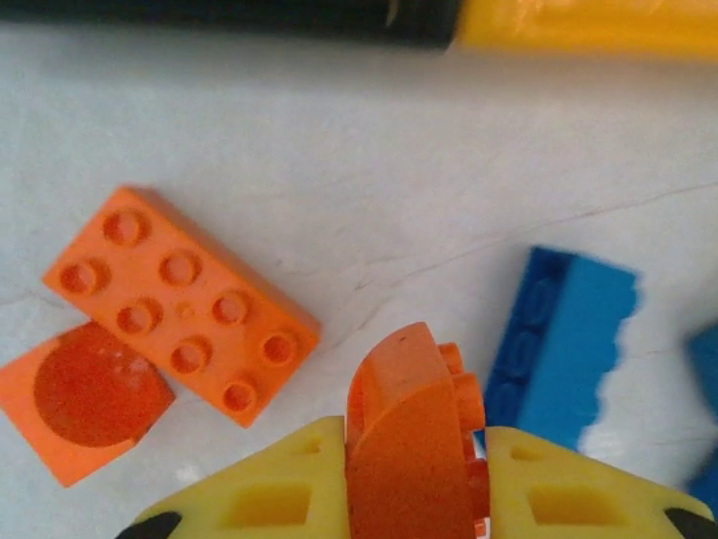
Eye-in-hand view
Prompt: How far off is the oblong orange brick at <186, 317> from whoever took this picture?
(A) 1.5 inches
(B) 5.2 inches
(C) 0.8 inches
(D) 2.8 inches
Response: (B)

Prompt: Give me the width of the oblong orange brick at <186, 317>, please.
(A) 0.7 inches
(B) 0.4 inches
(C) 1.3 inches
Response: (C)

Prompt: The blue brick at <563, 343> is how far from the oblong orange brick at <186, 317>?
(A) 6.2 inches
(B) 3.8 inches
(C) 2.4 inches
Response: (B)

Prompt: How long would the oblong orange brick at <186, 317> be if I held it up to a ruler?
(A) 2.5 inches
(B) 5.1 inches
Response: (A)

